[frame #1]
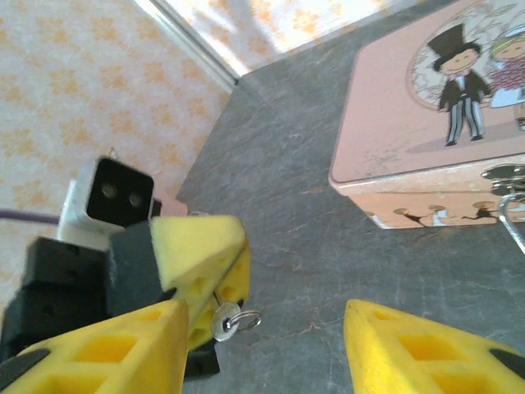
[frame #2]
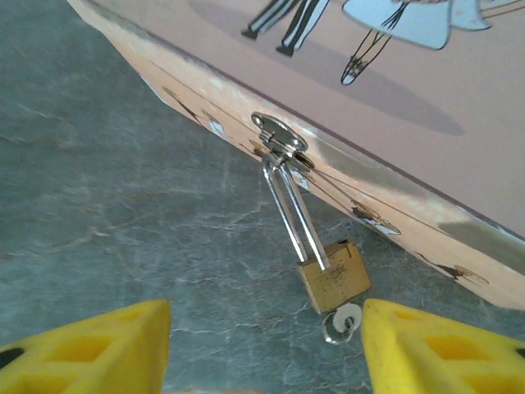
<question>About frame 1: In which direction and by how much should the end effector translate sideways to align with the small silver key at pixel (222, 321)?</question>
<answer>20 millimeters to the left</answer>
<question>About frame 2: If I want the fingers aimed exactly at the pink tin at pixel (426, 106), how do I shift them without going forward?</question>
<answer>47 millimeters to the right; 55 millimeters up</answer>
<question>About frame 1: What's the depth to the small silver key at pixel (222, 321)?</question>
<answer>148 millimeters</answer>
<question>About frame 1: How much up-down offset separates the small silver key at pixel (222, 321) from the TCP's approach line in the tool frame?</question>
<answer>45 millimeters down</answer>
